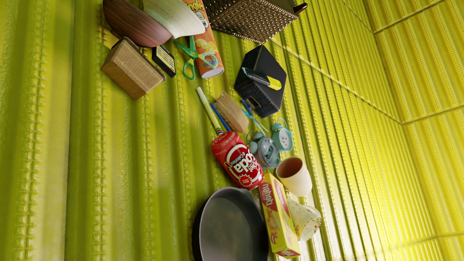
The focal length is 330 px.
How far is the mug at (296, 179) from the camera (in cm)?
99.2
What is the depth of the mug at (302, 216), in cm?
90.5
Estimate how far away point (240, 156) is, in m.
0.77
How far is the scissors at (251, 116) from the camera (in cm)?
94.3
